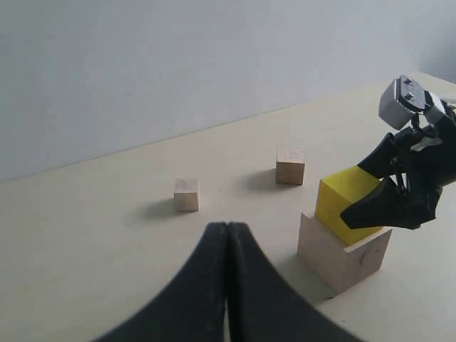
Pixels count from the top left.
Operator: Wedging a spacer between the yellow cube at (345, 187) and the tiny cube at (186, 188), should it be placed just right or left of the yellow cube at (345, 187) in the image?
(A) right
(B) left
Robot: (B) left
Operator: If the tiny cube at (186, 188) should be pushed toward the yellow cube at (345, 187), do the fingers go on its left or right side in the camera image?
(A) right
(B) left
Robot: (B) left
